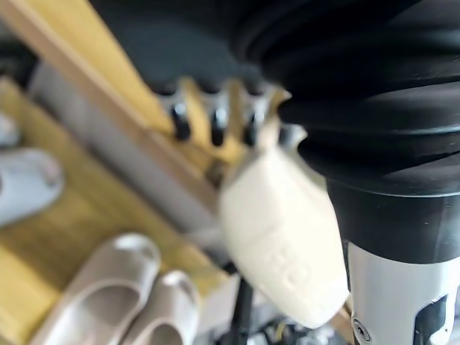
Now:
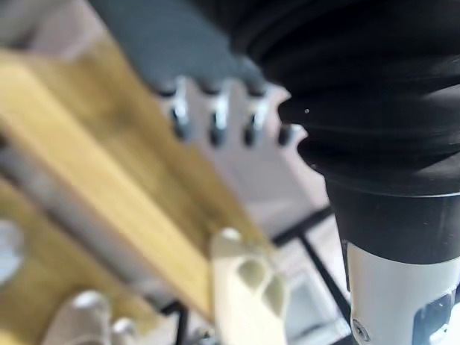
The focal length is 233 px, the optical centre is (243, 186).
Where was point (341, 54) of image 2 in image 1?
on the gripper
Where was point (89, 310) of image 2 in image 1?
[131, 252]
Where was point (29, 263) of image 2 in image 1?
[68, 195]
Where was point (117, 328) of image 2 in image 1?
[167, 280]
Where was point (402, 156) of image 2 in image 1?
on the gripper
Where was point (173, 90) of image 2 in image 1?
on the gripper
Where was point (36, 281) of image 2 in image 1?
[75, 216]
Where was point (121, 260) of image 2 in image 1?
[172, 203]
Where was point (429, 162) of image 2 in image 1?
on the gripper
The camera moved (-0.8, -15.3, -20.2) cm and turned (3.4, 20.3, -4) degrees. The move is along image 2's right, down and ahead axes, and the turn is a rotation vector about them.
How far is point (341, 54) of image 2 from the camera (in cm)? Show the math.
In image 1: it moves with the camera, so can't triangulate
Depth by eye ≈ 5.8 cm
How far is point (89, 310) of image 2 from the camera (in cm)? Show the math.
In image 1: (131, 252)
Lens distortion: small
Without the rotation = (131, 252) rotated by (-3.4, -20.3, 4) degrees = (-10, 276)
Parallax in x = -10 − 89 = -99 px
Pixels from centre = -10 − 243 = -253 px
Depth = (focal length × move right − pixels from centre × move ahead) / parallax = (233 × (-0.8) − (-253) × (-20.2)) / (-99) = (-186.4 − 5110.6) / (-99) = -5297 / (-99) = 53.5 cm
